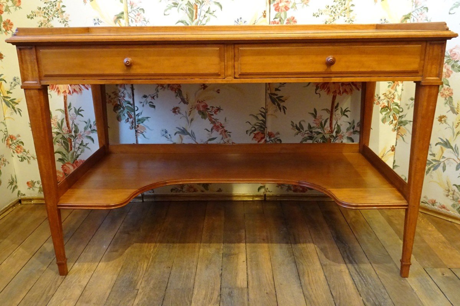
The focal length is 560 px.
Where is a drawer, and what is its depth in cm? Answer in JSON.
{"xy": [336, 57], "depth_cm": 163.7}
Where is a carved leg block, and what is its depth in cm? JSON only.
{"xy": [418, 165], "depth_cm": 170.2}
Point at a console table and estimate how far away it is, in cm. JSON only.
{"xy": [232, 64], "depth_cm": 165.2}
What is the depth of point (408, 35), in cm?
159.1
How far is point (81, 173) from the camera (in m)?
1.967
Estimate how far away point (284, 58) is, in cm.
164.1
